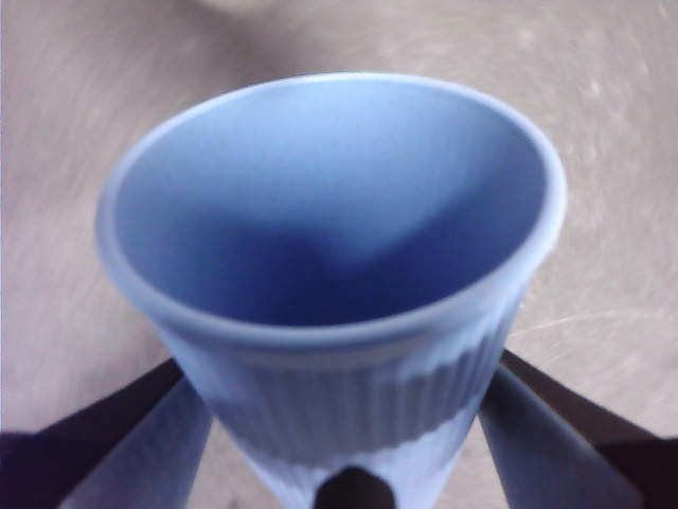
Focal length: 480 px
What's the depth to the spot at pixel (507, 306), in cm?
around 7.1cm
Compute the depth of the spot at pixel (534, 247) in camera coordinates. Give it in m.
around 0.068m
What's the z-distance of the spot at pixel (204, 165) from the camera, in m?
around 0.105m
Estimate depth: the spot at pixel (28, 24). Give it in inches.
around 6.2in
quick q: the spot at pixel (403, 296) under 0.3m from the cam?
yes
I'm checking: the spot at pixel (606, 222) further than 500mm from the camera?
no
